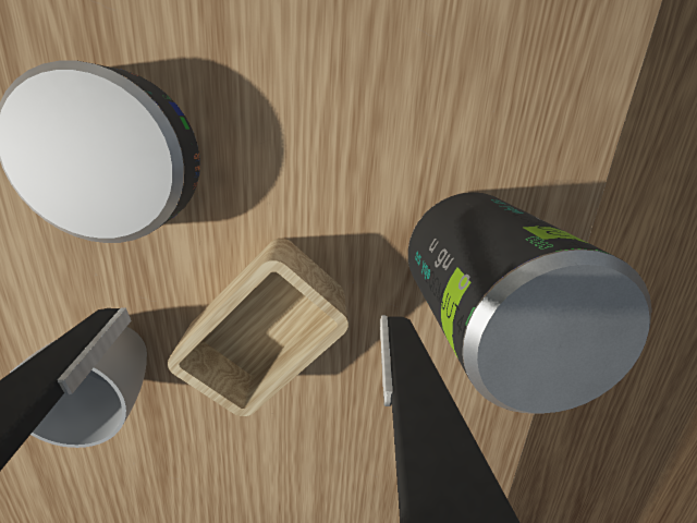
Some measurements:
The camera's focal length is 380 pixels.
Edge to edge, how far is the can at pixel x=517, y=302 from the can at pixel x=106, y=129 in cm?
12.9
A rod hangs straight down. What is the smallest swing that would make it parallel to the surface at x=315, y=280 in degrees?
0
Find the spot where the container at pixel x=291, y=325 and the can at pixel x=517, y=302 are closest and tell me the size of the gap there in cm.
4.6
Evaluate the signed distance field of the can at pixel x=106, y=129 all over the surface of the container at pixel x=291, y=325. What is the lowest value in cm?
5.0
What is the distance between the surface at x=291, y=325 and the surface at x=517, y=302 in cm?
15.5
